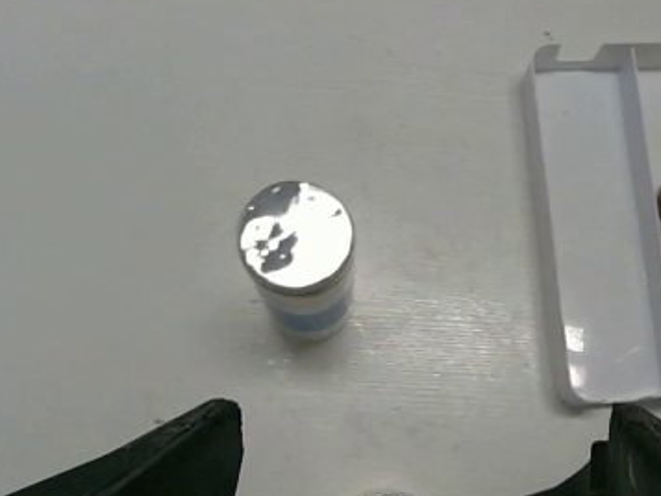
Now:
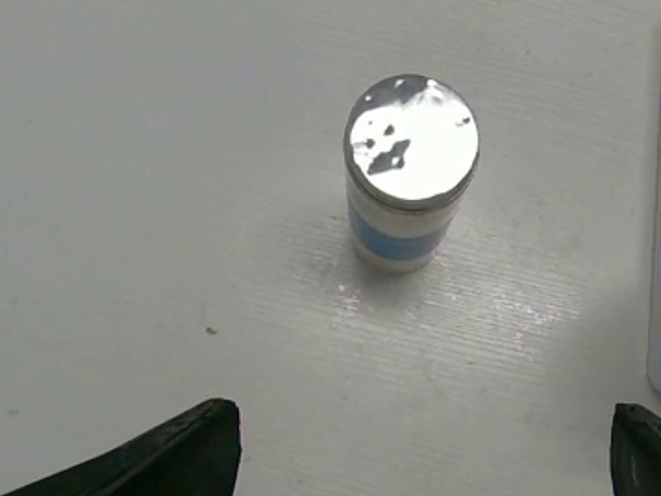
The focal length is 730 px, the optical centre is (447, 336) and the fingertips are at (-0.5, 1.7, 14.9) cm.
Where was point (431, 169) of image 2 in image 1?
[315, 258]
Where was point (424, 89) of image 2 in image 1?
[298, 192]
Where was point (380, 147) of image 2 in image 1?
[269, 246]
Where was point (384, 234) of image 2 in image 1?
[293, 314]
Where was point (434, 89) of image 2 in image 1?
[307, 190]
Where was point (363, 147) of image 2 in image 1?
[254, 249]
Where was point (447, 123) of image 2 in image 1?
[323, 215]
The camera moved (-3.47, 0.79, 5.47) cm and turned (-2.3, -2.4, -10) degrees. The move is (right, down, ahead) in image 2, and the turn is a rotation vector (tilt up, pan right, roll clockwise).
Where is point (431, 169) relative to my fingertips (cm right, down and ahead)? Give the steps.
Same point in image 1: (315, 258)
Lens distortion: small
Corrected for the turn = (315, 258) rotated by (2.3, 2.4, 10) degrees = (364, 210)
Parallax in x = 364 - 431 = -67 px
Pixels from centre = 364 - 447 = -83 px
Depth = (focal length × move right - pixels from centre × move ahead) / parallax = (730 × (-3.47) - (-83) × 5.47) / (-67) = (-2533.1 - (-454.01)) / (-67) = -2079.09 / (-67) = 31.0 cm
Right of the camera = (x - centre x) × depth / focal length = (431 - 447) × 31.0 / 730 = -0.7 cm
Down from the camera = (y - centre y) × depth / focal length = (169 - 336) × 31.0 / 730 = -7.1 cm
From the fingertips = (right, down, depth) - fingertips = (-0.7, -7.1, 31.0) - (-0.5, 1.7, 14.9) = (-0.2, -8.8, 16.1) cm
Between the fingers? no
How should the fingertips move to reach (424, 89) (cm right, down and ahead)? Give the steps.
Same point in image 1: (298, 192)
Lens distortion: small
Corrected for the turn = (298, 192) rotated by (2.3, 2.4, 10) degrees = (358, 141)
Parallax in x = 358 - 424 = -66 px
Pixels from centre = 358 - 447 = -89 px
Depth = (focal length × move right - pixels from centre × move ahead) / parallax = (730 × (-3.47) - (-89) × 5.47) / (-66) = (-2533.1 - (-486.83)) / (-66) = -2046.27 / (-66) = 31.0 cm
Right of the camera = (x - centre x) × depth / focal length = (424 - 447) × 31.0 / 730 = -1.0 cm
Down from the camera = (y - centre y) × depth / focal length = (89 - 336) × 31.0 / 730 = -10.5 cm
From the fingertips = (right, down, depth) - fingertips = (-1.0, -10.5, 31.0) - (-0.5, 1.7, 14.9) = (-0.5, -12.2, 16.1) cm
Between the fingers? no
